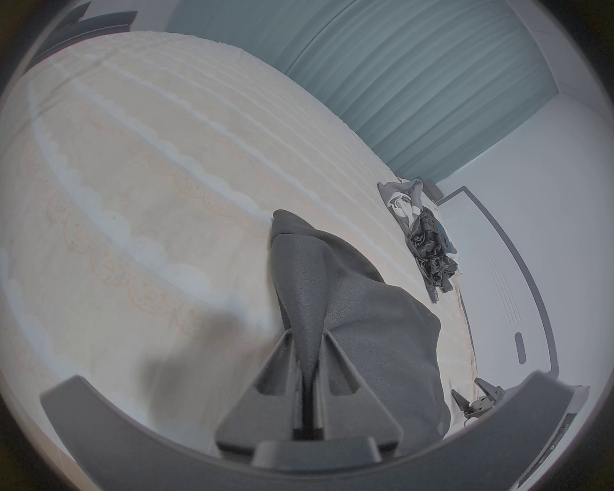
- Range to the spot at (279,250)? I need it in meters. Roughly is fine.
= 0.11
- How far away does the spot at (194,127) sit from the point where this was shot? I need it in meters. Roughly is fine.
= 0.13
- Tell me the distance from the viewpoint to the spot at (428,263). I need it in meters. Roughly is fine.
= 0.38
- Check: the spot at (329,169) nearer than 0.54m to camera? Return a boolean.
= True
- does the spot at (378,256) sit further than 0.45m away from the lens
Return a boolean.
= False
- Say how far the spot at (329,169) is from the spot at (428,263). I need it in meters. Roughly is fine.
= 0.35
